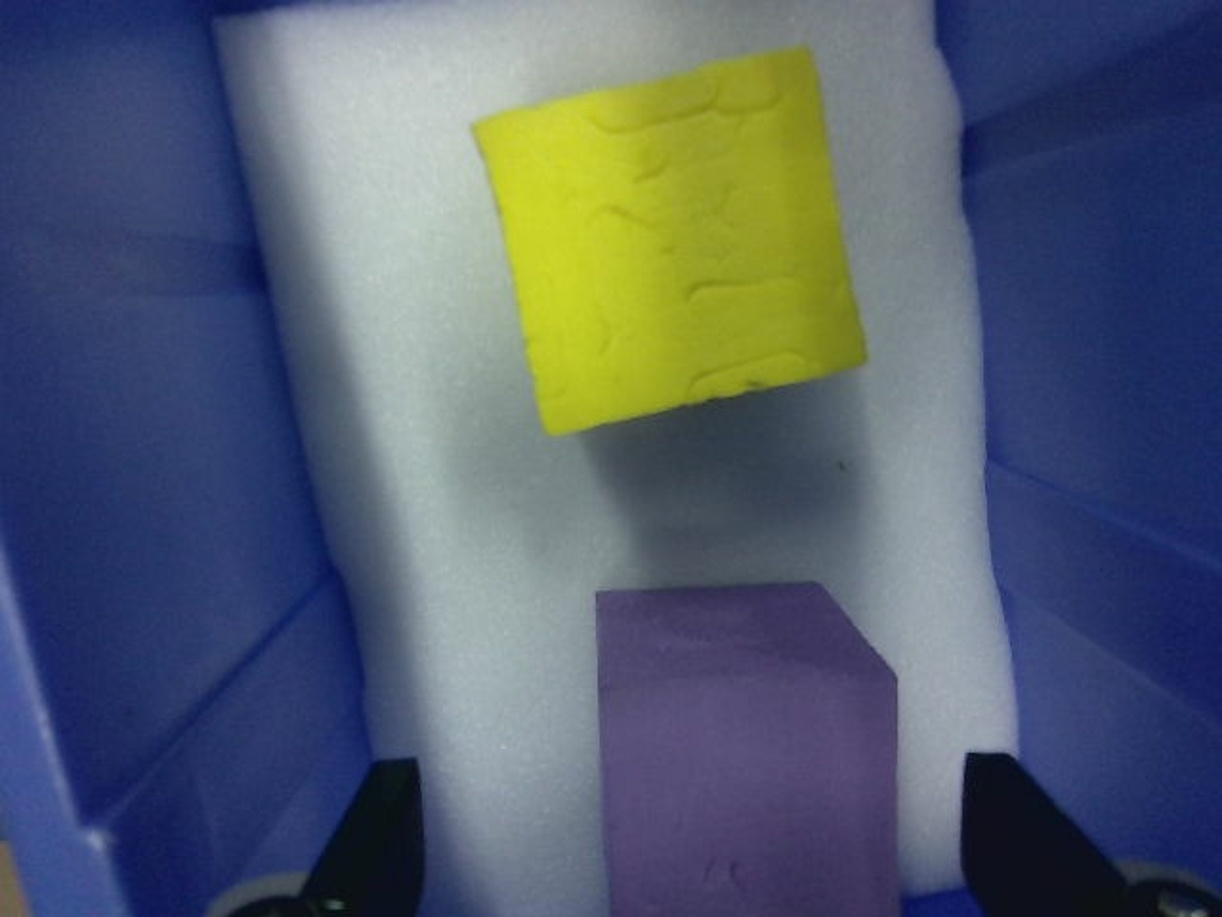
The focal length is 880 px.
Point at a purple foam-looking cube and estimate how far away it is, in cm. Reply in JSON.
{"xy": [745, 698], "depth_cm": 17.0}
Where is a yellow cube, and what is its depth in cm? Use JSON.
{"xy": [673, 218], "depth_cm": 15.6}
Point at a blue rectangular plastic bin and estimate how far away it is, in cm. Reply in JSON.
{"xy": [184, 746], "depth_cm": 14.9}
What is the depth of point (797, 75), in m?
0.153
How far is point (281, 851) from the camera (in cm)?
17.8
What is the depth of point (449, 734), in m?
0.234
